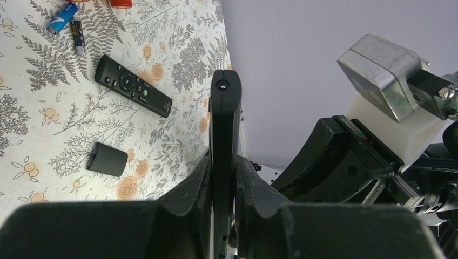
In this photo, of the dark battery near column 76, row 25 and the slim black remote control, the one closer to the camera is the dark battery.
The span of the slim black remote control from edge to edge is 35 mm.
